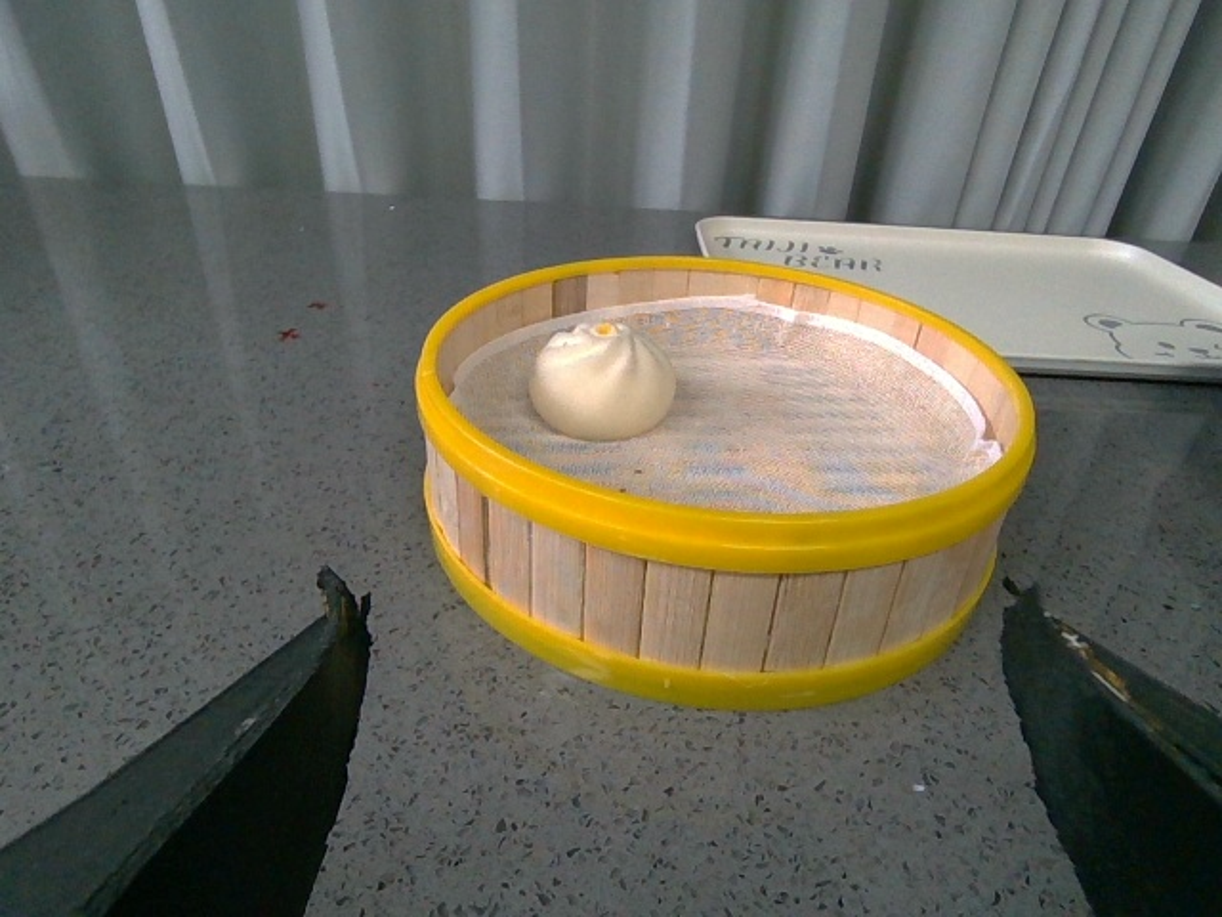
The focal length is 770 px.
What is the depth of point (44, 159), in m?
0.71
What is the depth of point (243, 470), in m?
0.32
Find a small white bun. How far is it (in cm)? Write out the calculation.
Pixel: (602, 379)
Opposite edges: (529, 381), (676, 381)
Size in the image = 676 - 529 = 147 px
Real size: about 5.8 cm
Distance = focal length * real size / size in the image = 770 * 5.8 / 147 = 30.4 cm
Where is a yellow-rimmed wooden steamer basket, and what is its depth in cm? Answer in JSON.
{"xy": [726, 554], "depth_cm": 19.3}
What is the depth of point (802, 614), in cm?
20.5
